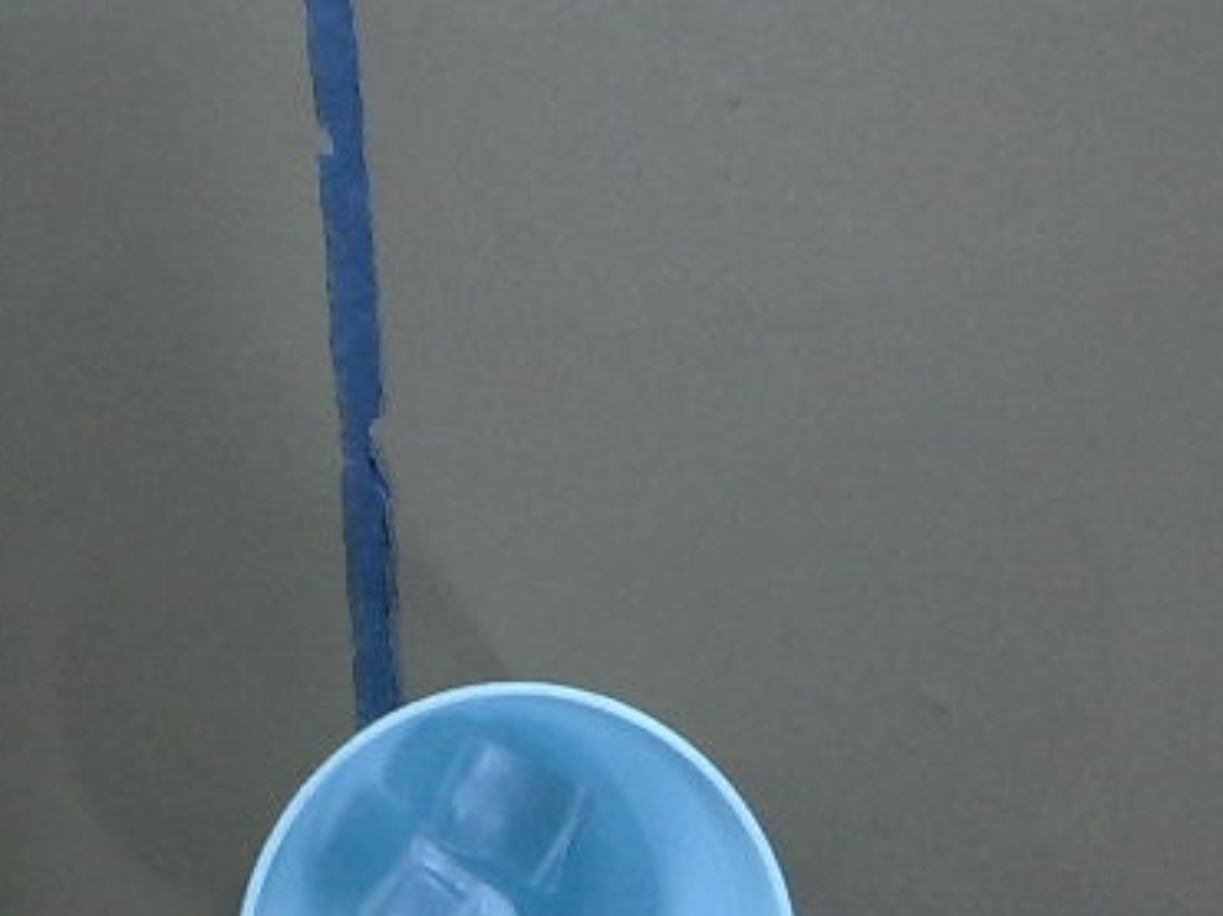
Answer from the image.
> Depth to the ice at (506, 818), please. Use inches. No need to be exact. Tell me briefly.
From the lens, the ice at (506, 818) is about 11 inches away.
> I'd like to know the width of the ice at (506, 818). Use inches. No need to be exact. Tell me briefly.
A gripper closing on the ice at (506, 818) needs an opening of about 1 inch.
